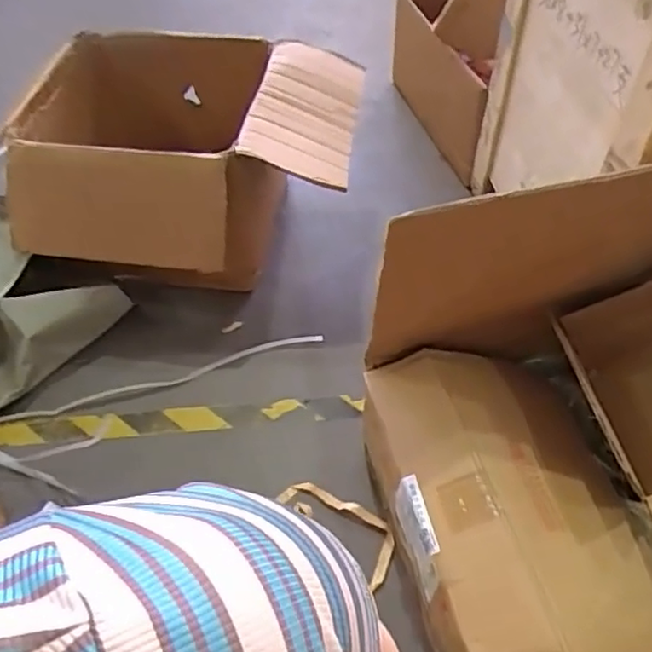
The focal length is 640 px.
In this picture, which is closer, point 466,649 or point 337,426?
point 466,649

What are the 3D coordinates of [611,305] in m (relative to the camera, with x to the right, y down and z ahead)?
(0.386, -0.028, 0.864)

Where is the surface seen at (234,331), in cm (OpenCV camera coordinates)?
(-17.8, 1.0, 125.4)

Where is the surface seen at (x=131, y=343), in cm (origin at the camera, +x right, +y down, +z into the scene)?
(-36.9, 3.2, 122.2)

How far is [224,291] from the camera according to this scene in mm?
1314

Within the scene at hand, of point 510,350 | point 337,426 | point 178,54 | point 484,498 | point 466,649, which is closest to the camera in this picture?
point 466,649

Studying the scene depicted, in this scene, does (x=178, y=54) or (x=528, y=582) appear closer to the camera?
(x=528, y=582)

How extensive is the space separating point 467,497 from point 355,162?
0.874 meters

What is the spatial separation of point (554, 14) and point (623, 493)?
2.478 ft

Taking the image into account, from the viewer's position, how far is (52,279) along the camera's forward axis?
1.303 metres

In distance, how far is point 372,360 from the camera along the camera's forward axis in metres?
0.922

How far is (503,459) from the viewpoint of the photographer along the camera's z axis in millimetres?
817

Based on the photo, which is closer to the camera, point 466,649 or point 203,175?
point 466,649

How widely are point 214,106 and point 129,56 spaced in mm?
207

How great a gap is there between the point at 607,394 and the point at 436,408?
0.336 meters

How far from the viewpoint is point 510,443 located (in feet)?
2.751

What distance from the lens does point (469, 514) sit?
2.487 feet

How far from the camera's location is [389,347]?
905 millimetres

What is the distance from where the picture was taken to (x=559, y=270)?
809 mm

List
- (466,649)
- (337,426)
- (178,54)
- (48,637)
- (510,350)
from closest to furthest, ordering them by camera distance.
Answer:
(48,637) → (466,649) → (510,350) → (337,426) → (178,54)

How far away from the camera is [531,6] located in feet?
3.613

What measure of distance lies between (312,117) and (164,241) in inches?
14.70

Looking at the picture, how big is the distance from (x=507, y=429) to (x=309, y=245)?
0.716m
